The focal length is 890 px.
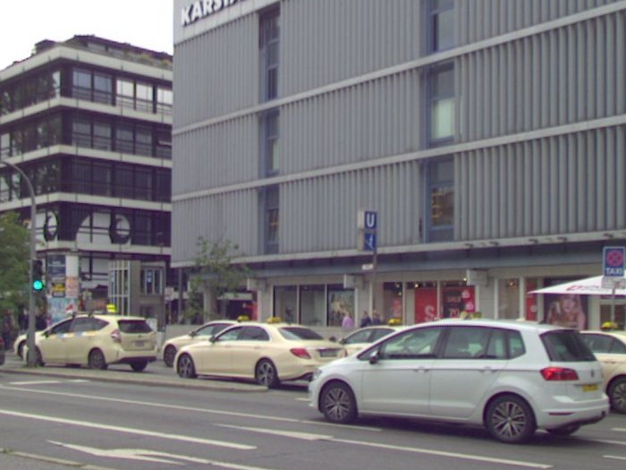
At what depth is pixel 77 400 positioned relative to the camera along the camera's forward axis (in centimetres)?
1650

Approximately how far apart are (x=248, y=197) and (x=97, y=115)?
25.8 m

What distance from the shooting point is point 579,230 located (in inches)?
1355

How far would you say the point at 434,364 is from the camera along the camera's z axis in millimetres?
12321

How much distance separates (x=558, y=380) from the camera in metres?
11.2

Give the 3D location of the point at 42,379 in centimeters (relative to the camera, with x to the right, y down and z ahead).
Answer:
(-692, 357, 2207)

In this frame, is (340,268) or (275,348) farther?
(340,268)

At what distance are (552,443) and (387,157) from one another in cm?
3042

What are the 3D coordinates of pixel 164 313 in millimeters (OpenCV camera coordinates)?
(-8469, 4309, 49708)

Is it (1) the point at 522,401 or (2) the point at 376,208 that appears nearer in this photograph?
(1) the point at 522,401

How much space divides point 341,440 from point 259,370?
7907 mm

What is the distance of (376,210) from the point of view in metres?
41.4

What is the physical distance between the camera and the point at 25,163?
69851 millimetres

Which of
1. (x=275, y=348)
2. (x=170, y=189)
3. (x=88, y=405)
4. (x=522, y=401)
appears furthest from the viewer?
(x=170, y=189)

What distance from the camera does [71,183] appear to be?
68095 millimetres

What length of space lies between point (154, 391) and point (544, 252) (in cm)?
2079

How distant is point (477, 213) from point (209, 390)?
853 inches

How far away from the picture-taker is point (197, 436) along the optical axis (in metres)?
11.7

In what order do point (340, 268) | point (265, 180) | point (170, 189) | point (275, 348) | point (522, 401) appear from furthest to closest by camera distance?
point (170, 189) > point (265, 180) > point (340, 268) > point (275, 348) > point (522, 401)

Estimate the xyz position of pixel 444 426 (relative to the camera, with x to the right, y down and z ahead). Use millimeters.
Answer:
(1717, 2493, 12082)

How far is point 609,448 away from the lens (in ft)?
38.1

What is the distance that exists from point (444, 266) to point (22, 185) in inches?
813

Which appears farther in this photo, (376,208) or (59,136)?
(59,136)
